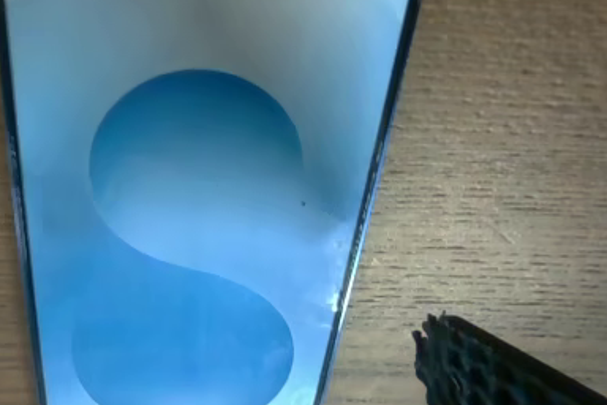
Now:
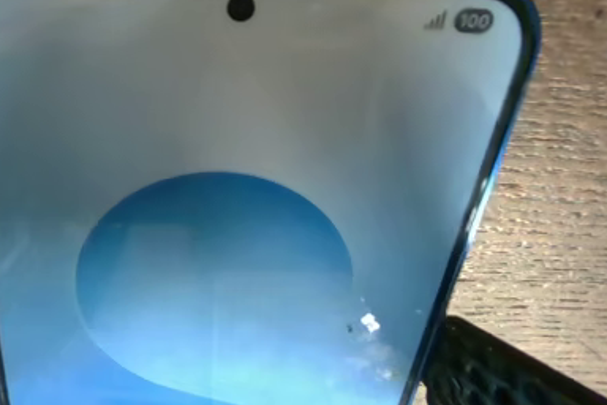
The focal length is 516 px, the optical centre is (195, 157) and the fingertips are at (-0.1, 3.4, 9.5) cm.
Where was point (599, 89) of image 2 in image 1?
[483, 11]
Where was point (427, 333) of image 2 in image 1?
[363, 207]
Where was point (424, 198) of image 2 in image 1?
[350, 93]
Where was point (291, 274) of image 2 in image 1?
[252, 156]
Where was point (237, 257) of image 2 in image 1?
[211, 141]
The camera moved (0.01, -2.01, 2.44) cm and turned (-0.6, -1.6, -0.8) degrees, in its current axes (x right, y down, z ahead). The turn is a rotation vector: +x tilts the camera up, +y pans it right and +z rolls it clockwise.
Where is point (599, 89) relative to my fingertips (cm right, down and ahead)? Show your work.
In image 1: (483, 11)
Lens distortion: small
With the camera's turn undone = (483, 11) rotated by (0.6, 1.6, 0.8) degrees = (505, 7)
Disparity in x = 505 − 599 = -94 px
Pixels from centre = 505 − 195 = 310 px
Depth = (focal length × move right − pixels from centre × move ahead) / disparity = (516 × 0.01 − 310 × 2.44) / (-94) = (5.16 − 756.4) / (-94) = -751.24 / (-94) = 8.0 cm
Right of the camera ≈ 6.4 cm
Down from the camera ≈ -1.1 cm
Offset = (right, down, depth) − fingertips = (6.4, -1.1, 8.0) − (-0.1, 3.4, 9.5) = (6.5, -4.5, -1.5) cm
Would closing now pinch that exact spot? no
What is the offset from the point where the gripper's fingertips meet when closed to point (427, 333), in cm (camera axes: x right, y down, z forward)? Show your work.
In image 1: (363, 207)
Lens distortion: small
With the camera's turn undone = (363, 207) rotated by (0.6, 1.6, 0.8) degrees = (378, 204)
Disparity in y = 204 − 333 = -129 px
Pixels from centre = 204 − 157 = 47 px
Depth = (focal length × move down − pixels from centre × move ahead) / disparity = (516 × (-2.01) − 47 × 2.44) / (-129) = (-1037.16 − 114.68) / (-129) = -1151.84 / (-129) = 8.9 cm
Right of the camera = (x − centre x) × depth / focal length = (427 − 195) × 8.9 / 516 = 4.0 cm
Down from the camera = (y − centre y) × depth / focal length = (333 − 157) × 8.9 / 516 = 3.0 cm
Offset = (right, down, depth) − fingertips = (4.0, 3.0, 8.9) − (-0.1, 3.4, 9.5) = (4.1, -0.4, -0.6) cm
Would closing now pinch that exact spot? maybe
